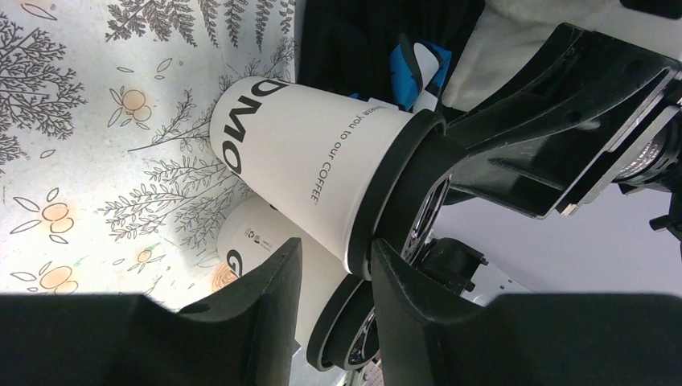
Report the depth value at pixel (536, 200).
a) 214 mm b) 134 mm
a)
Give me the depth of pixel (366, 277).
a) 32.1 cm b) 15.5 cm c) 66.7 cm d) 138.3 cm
b)
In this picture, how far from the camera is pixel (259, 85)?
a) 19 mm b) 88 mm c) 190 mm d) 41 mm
c)
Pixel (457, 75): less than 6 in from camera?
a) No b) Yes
a)
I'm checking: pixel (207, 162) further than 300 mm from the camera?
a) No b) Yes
a)
